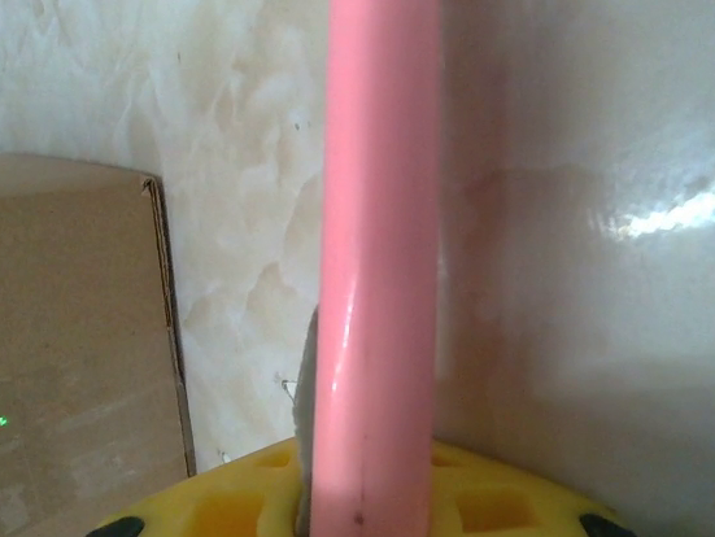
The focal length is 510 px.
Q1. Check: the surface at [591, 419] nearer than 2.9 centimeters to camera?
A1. No

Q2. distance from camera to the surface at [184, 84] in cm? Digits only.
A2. 12.6

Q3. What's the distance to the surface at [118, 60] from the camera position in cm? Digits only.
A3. 15.1

